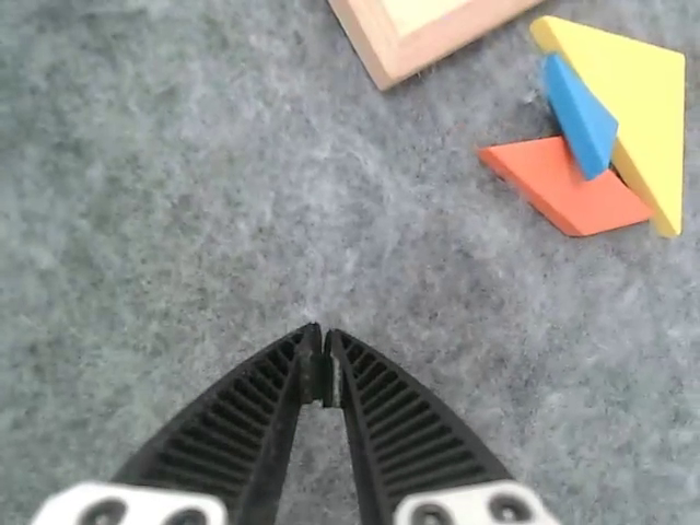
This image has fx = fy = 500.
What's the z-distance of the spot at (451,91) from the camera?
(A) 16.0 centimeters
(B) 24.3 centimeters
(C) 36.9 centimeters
A
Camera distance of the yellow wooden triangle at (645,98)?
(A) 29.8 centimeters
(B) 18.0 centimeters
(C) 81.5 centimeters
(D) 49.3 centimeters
B
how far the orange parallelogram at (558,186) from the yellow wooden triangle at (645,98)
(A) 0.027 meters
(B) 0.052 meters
B
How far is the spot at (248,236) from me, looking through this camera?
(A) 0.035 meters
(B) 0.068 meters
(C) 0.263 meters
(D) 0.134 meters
D
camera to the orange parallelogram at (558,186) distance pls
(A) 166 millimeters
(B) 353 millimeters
A
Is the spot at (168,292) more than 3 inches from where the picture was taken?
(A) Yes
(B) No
A
